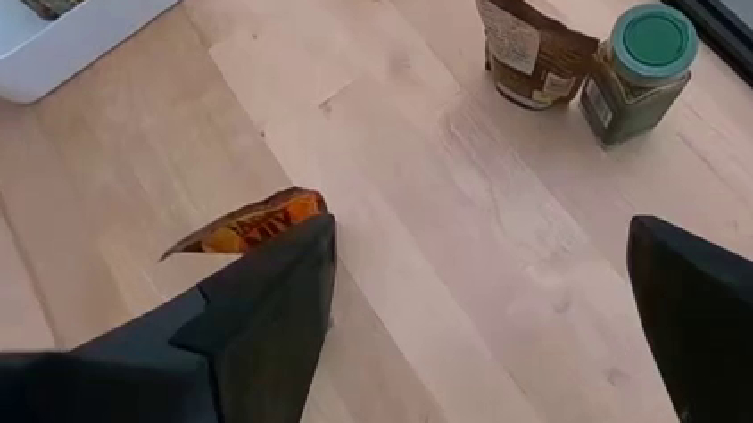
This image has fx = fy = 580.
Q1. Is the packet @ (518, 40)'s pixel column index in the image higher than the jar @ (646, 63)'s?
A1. No.

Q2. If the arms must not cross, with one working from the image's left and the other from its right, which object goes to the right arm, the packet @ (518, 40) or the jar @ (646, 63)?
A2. The jar.

